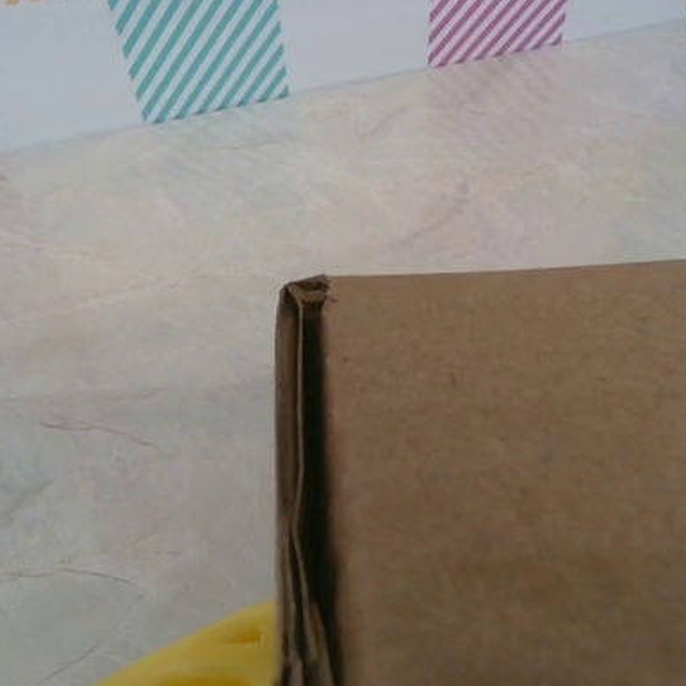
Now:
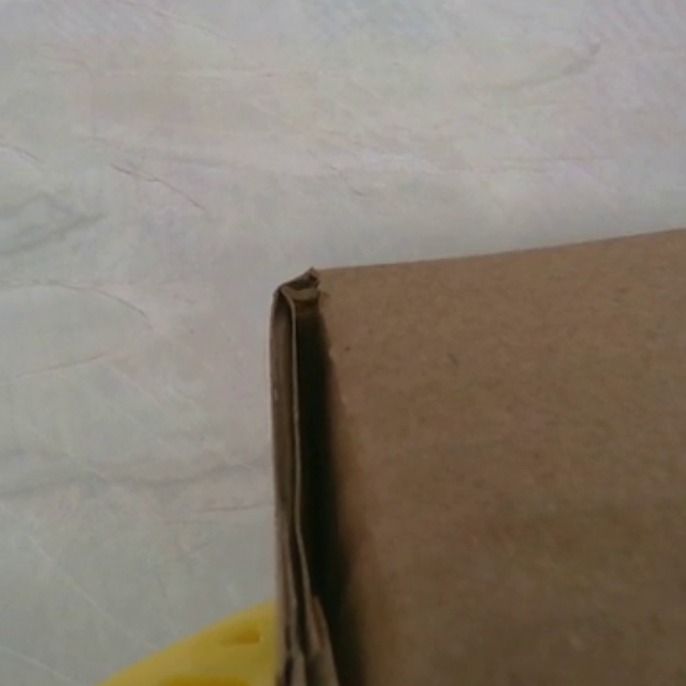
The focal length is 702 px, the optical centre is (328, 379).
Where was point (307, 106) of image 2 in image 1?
[219, 310]
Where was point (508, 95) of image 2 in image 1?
[405, 251]
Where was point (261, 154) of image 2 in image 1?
[190, 373]
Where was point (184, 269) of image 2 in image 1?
[153, 522]
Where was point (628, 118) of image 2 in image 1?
[519, 247]
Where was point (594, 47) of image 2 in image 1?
[462, 187]
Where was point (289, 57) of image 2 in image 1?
[184, 265]
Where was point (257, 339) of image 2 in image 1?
[257, 578]
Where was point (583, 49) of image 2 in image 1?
[453, 190]
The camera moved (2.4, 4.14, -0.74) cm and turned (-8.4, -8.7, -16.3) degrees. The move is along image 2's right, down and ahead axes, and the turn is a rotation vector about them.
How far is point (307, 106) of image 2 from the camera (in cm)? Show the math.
In image 1: (219, 310)
Lens distortion: small
With the camera's turn undone = (219, 310) rotated by (8.4, 8.7, 16.3) degrees = (363, 193)
Parallax in y = 193 - 106 = 87 px
Pixels from centre = 193 - 379 = -186 px
Depth = (focal length * move down - pixels from centre * move ahead) / parallax = (702 * 4.14 - (-186) * (-0.74)) / 87 = (2906.28 - 137.64) / 87 = 2768.64 / 87 = 31.8 cm
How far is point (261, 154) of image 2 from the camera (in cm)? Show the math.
In image 1: (190, 373)
Lens distortion: small
With the camera's turn undone = (190, 373) rotated by (8.4, 8.7, 16.3) degrees = (318, 248)
Parallax in y = 248 - 154 = 94 px
Pixels from centre = 248 - 379 = -131 px
Depth = (focal length * move down - pixels from centre * move ahead) / parallax = (702 * 4.14 - (-131) * (-0.74)) / 94 = (2906.28 - 96.94) / 94 = 2809.34 / 94 = 29.9 cm
